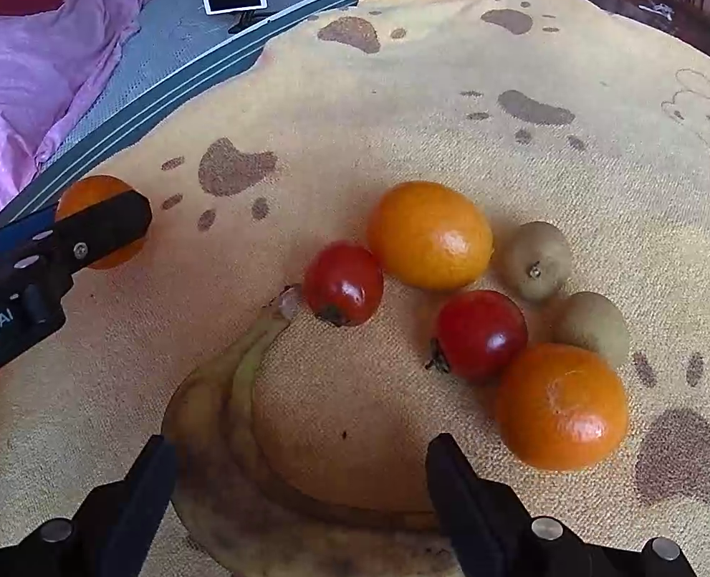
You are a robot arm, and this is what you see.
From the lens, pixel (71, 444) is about 13.9 centimeters away.
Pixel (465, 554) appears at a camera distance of 8.0 centimeters.
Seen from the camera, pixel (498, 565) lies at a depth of 6.7 centimeters.
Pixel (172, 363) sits 15.7 centimeters from the camera.
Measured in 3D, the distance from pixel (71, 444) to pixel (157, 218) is 11.5 centimeters.
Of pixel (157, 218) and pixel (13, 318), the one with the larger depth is pixel (157, 218).
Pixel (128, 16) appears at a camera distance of 151.4 centimeters.
